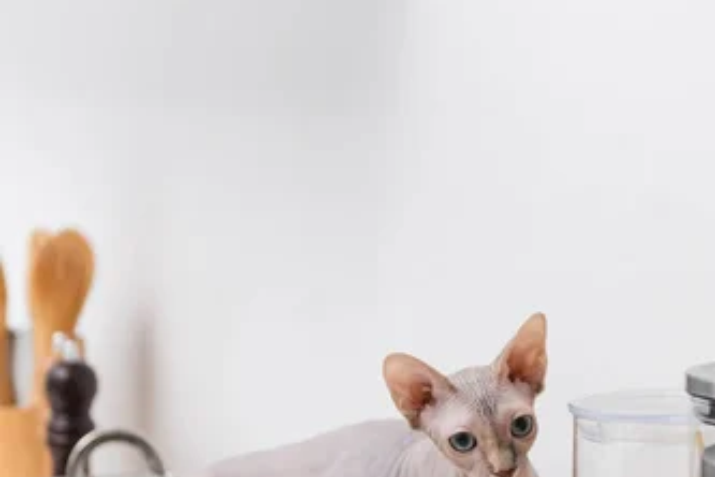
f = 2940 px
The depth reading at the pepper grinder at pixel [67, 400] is 2.2m.
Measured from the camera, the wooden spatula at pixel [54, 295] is 2.3m away.
